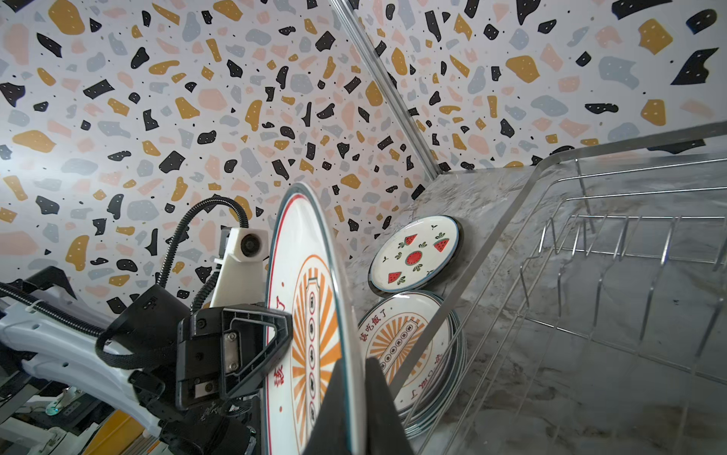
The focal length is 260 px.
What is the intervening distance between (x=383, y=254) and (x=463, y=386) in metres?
0.335

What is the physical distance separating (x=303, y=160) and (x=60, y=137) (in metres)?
0.523

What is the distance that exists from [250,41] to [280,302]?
71.0 centimetres

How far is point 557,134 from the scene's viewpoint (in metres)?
0.512

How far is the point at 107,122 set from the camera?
22.17 inches

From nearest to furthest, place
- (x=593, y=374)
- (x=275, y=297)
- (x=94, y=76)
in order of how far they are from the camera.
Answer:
(x=275, y=297)
(x=593, y=374)
(x=94, y=76)

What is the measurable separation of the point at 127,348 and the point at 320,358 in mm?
249

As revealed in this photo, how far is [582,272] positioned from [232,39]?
0.843 m

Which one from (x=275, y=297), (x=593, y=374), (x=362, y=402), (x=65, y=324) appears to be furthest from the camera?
(x=65, y=324)

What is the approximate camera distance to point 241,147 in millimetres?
671

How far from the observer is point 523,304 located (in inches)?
13.30

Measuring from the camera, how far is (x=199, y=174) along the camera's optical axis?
642 mm

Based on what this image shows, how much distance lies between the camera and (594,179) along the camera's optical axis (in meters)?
0.431

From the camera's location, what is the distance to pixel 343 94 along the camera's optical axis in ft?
2.458

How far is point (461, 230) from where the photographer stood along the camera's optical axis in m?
0.497

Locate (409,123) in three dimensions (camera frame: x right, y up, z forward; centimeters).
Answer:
(14.5, 30.6, 80.8)

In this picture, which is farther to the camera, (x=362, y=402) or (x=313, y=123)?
(x=313, y=123)

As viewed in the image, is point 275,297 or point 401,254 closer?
point 275,297

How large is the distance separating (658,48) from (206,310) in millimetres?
609

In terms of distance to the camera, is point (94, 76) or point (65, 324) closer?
point (65, 324)

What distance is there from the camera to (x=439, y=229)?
1.831ft

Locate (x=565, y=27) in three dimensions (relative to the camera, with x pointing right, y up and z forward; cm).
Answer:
(31.2, 28.8, 40.0)

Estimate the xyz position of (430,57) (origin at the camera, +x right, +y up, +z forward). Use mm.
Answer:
(160, 382, 615)
